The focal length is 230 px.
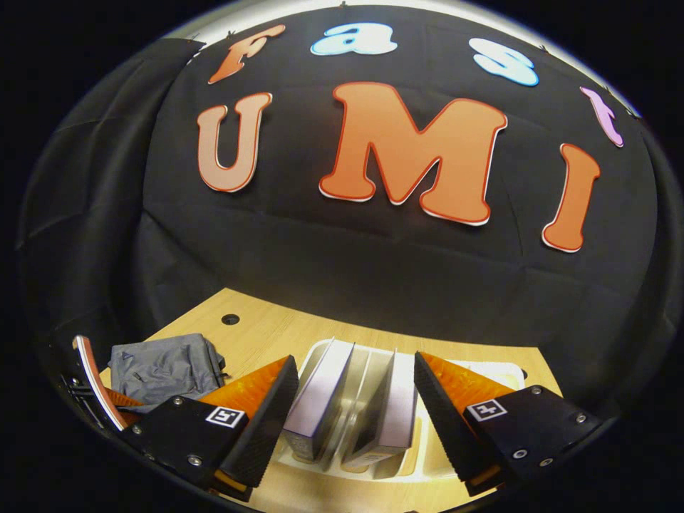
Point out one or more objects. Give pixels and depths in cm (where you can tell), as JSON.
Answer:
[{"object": "bookshelf", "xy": [496, 370], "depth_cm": 25.6}, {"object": "schoolbag", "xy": [165, 368]}]

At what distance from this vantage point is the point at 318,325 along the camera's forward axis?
0.63m

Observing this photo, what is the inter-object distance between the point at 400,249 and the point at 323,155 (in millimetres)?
300

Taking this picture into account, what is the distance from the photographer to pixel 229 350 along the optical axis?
1.527 feet

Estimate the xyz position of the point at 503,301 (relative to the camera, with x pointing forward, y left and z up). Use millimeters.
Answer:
(474, -418, -131)

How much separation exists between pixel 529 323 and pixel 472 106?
2.143 ft

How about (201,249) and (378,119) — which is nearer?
(378,119)

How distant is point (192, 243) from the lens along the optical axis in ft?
2.39

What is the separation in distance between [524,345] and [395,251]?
0.56 meters

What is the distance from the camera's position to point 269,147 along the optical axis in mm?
490

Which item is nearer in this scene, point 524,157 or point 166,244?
point 524,157

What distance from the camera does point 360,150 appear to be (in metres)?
0.43

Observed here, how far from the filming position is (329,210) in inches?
20.55

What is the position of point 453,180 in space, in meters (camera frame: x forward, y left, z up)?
(0.395, -0.222, 0.174)

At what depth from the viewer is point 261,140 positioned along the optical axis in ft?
1.60

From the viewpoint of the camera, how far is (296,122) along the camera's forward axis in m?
0.45

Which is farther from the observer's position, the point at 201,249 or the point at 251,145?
the point at 201,249

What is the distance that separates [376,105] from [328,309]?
614 mm
